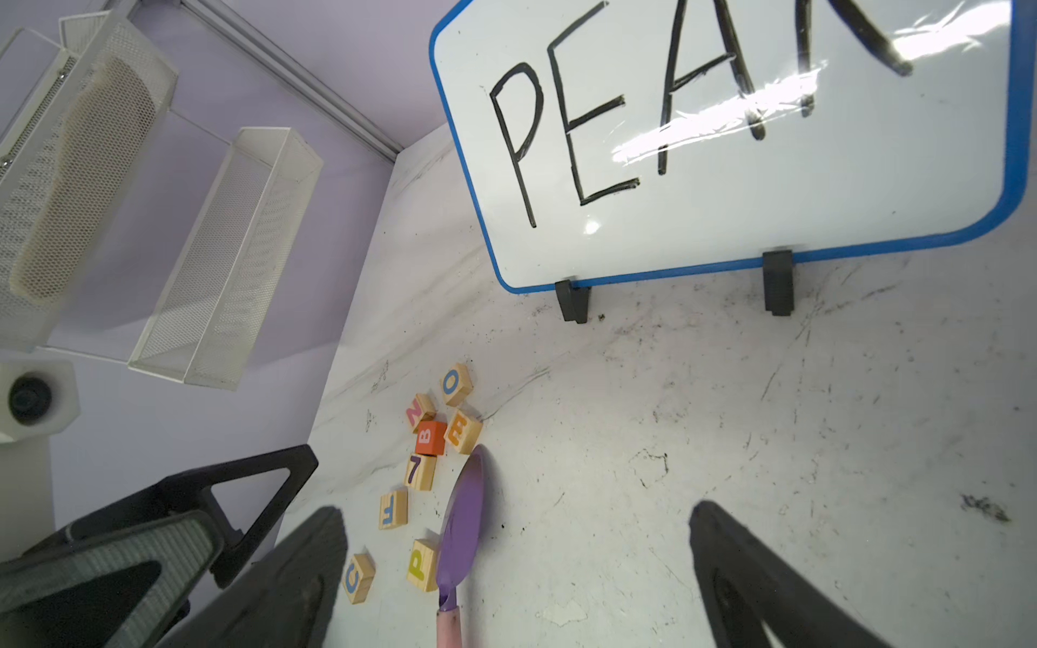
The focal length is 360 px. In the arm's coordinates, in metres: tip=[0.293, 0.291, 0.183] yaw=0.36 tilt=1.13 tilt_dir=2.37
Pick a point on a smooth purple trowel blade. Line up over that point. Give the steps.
Smooth purple trowel blade: at (462, 518)
Spot straight below the gripper: (712, 528)
Gap right in the picture ≈ -0.175 m
Gap up in the picture ≈ 0.005 m
Picture right, in the arm's axes = (cos(yaw), sin(yaw)) = (cos(0.36), sin(0.36)) = (0.936, 0.352)
Picture up, in the arm's axes = (-sin(yaw), cos(yaw)) = (-0.352, 0.936)
Move = gap right × picture right + gap up × picture up = -0.175 × (0.936, 0.352) + 0.005 × (-0.352, 0.936) = (-0.166, -0.057) m
New position = tip + move = (0.293, 0.291) + (-0.166, -0.057) = (0.127, 0.234) m
Length of the move = √((-0.166)² + (-0.057)²) = 0.176 m
Lined up to begin with (within 0.02 m)? 0.176 ≥ 0.02, so no
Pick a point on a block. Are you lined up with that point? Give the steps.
Block: at (426, 552)
Spot straight below the gripper: (712, 528)
Gap right in the picture ≈ -0.234 m
Gap up in the picture ≈ -0.019 m
Picture right, in the arm's axes = (cos(yaw), sin(yaw)) = (cos(0.36), sin(0.36)) = (0.936, 0.352)
Picture up, in the arm's axes = (-sin(yaw), cos(yaw)) = (-0.352, 0.936)
Move = gap right × picture right + gap up × picture up = -0.234 × (0.936, 0.352) + (-0.019) × (-0.352, 0.936) = (-0.212, -0.100) m
New position = tip + move = (0.293, 0.291) + (-0.212, -0.100) = (0.081, 0.191) m
Length of the move = √((-0.212)² + (-0.100)²) = 0.234 m
Lined up (within 0.02 m)? 0.234 ≥ 0.02, so no
